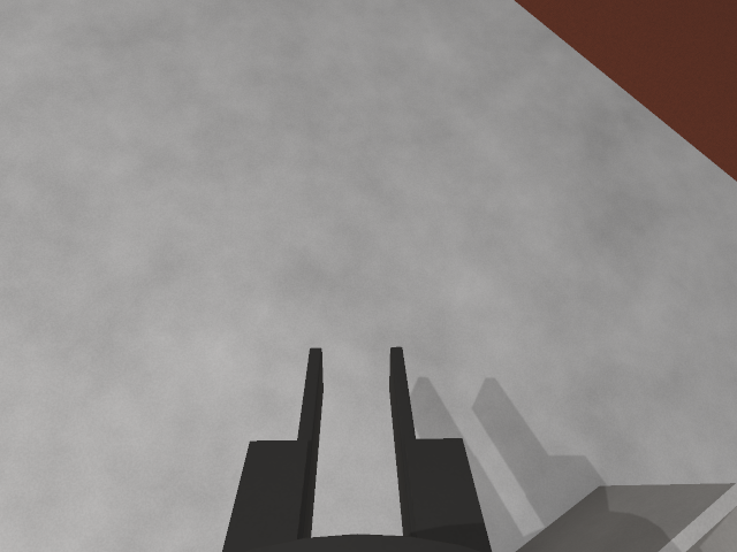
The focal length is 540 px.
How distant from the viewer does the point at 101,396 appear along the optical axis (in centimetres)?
23.3

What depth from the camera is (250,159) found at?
28.8cm

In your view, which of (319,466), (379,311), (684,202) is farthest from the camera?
(684,202)

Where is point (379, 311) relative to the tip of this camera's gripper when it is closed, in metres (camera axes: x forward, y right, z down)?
(0.093, 0.009, -0.012)

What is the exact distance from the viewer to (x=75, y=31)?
0.979 ft

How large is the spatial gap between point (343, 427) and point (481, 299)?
0.096 m

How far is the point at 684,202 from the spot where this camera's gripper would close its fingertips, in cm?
25.7

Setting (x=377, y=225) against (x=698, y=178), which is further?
(x=698, y=178)

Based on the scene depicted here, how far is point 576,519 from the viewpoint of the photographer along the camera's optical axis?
0.233 m

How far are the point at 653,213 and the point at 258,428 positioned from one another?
0.253m

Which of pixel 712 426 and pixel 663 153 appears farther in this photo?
pixel 663 153

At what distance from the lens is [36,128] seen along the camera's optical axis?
0.897 feet

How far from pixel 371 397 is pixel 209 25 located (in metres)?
0.231

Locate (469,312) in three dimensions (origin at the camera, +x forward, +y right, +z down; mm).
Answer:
(277, 51, 18)

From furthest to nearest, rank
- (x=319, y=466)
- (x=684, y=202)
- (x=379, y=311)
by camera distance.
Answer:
1. (x=684, y=202)
2. (x=379, y=311)
3. (x=319, y=466)

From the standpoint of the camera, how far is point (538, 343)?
277mm

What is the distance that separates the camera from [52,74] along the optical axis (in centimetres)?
28.6

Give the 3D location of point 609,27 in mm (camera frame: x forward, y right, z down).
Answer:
(1755, 779, -805)

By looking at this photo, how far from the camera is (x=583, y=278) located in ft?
0.970

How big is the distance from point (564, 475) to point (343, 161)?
0.634ft

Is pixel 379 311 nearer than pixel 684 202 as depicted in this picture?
Yes

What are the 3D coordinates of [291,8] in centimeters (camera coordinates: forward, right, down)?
(33.1, -4.7, -16.3)

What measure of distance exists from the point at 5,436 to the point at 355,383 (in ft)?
0.479

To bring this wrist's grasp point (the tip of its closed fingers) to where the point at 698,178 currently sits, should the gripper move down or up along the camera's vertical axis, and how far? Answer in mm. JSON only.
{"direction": "up", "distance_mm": 90}

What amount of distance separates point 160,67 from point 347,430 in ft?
0.720

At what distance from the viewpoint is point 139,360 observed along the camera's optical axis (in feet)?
0.790
